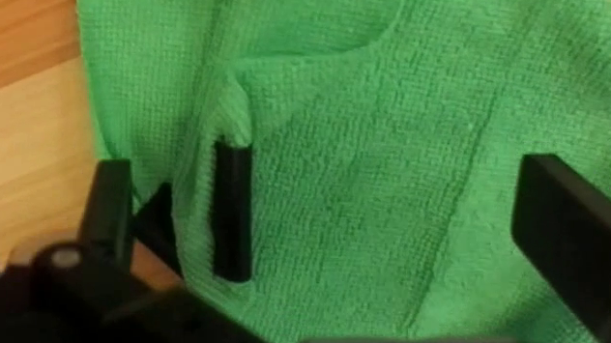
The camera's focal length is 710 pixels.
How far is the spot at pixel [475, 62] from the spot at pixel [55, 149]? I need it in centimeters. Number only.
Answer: 13.1
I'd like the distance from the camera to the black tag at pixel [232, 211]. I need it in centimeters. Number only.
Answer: 20.4
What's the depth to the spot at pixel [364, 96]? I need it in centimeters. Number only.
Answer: 20.4
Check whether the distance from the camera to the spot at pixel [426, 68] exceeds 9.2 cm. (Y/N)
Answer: Y.
